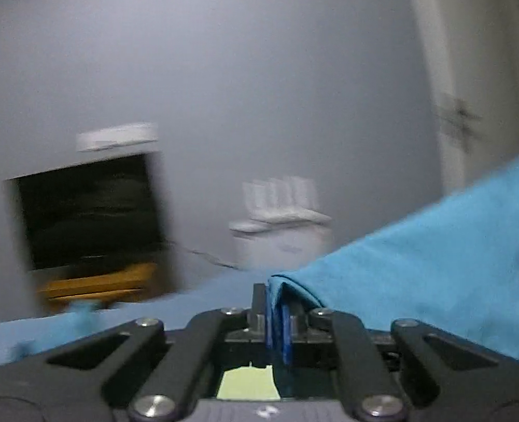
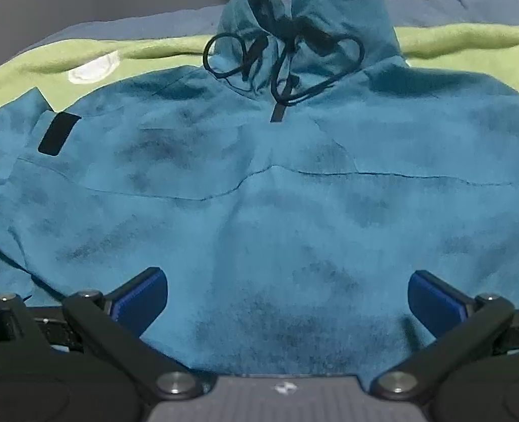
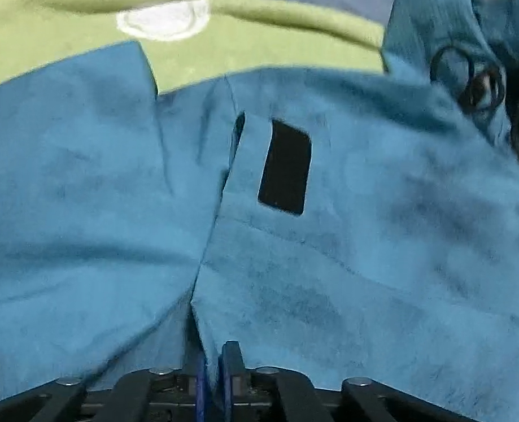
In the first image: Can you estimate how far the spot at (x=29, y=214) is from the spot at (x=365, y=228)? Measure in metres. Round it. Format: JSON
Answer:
{"estimate_m": 1.8}
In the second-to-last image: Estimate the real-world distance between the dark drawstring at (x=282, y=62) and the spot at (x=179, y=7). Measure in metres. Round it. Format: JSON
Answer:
{"estimate_m": 1.9}
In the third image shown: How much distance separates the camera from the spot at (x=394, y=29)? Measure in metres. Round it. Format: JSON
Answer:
{"estimate_m": 0.5}
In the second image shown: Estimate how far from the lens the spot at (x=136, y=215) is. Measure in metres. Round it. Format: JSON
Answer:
{"estimate_m": 0.3}
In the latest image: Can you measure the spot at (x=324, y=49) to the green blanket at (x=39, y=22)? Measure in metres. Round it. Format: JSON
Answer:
{"estimate_m": 0.4}
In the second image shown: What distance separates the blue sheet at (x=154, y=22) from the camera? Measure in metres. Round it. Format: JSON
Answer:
{"estimate_m": 0.9}
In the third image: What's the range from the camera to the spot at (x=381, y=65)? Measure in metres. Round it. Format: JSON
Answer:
{"estimate_m": 0.5}
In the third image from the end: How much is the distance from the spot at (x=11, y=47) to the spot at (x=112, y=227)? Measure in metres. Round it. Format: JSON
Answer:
{"estimate_m": 1.3}
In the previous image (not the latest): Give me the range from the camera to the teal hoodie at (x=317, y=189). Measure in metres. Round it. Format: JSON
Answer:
{"estimate_m": 0.3}
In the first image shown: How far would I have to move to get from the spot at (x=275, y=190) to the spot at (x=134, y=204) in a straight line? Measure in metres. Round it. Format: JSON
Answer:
{"estimate_m": 0.7}
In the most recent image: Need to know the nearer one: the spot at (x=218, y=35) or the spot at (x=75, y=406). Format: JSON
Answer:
{"estimate": "spot at (x=75, y=406)"}
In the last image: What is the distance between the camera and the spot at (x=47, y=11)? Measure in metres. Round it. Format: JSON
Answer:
{"estimate_m": 0.5}
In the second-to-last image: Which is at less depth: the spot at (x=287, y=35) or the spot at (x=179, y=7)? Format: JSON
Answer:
{"estimate": "spot at (x=287, y=35)"}
